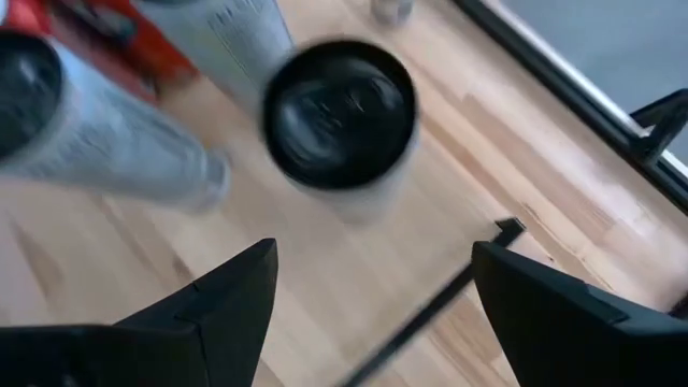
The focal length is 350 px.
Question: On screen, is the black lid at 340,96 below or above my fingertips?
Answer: The black lid at 340,96 appears above the fingertips in the camera image.

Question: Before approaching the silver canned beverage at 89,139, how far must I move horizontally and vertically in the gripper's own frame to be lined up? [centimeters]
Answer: It's 11.5 centimeters to the left and 2.7 centimeters up in the gripper's frame.

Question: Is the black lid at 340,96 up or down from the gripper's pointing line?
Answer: In the tool frame, the vertical direction toward the black lid at 340,96 is up.

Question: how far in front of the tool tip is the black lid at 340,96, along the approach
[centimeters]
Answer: 2.7 centimeters more.

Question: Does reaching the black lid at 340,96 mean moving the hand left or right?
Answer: That's left.

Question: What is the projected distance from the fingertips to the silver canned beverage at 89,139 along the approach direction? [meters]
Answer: About 0.041 meters, forward only.

